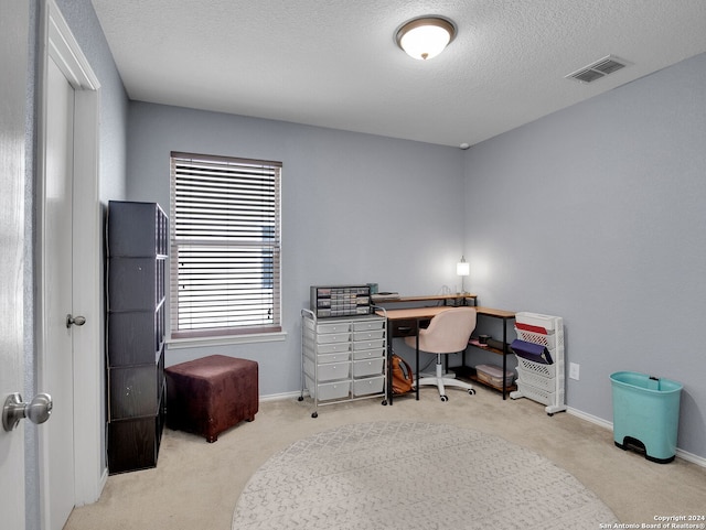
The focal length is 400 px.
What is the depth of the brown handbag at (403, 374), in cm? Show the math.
Edges: (396, 354), (397, 395)
Physical size ≈ 38.7 cm
Size in pixels = √((397 - 396)² + (395 - 354)²) = 41 px
Distance = focal length · physical size / size in pixels = 400 · 38.7 / 41 = 377.6 cm
